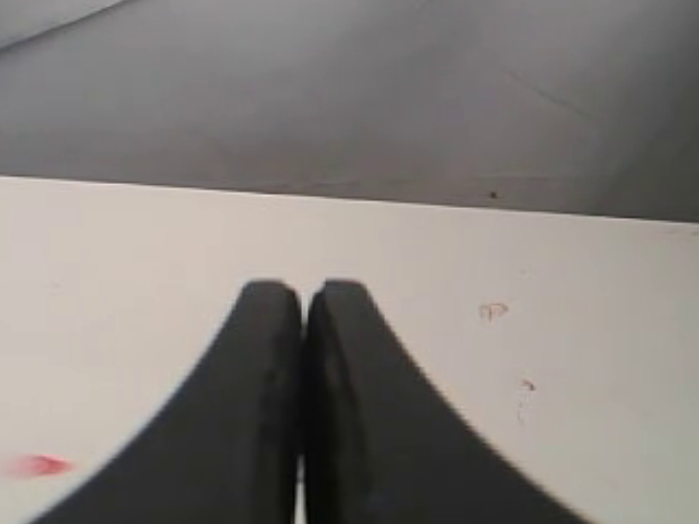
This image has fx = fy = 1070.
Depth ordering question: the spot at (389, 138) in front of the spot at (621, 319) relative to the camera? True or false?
false

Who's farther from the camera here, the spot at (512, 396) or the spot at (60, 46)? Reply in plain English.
I think the spot at (60, 46).

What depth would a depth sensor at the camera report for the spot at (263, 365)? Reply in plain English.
Roughly 96 millimetres.

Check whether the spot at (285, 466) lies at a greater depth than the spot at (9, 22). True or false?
false

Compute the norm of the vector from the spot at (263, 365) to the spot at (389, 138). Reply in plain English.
They're about 860 millimetres apart.

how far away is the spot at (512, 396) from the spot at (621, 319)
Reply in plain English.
About 100 millimetres.

